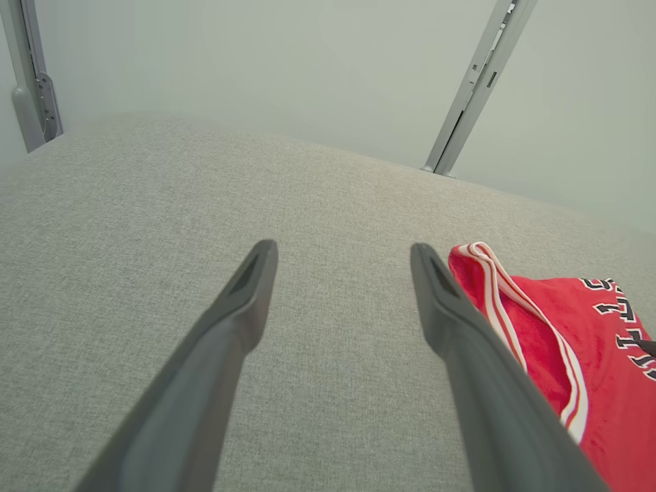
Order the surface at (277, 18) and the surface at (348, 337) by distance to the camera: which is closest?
surface at (348, 337)
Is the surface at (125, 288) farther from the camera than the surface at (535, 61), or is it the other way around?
surface at (535, 61)
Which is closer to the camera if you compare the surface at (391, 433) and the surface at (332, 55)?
surface at (391, 433)
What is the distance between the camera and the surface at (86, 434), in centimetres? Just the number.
17.5
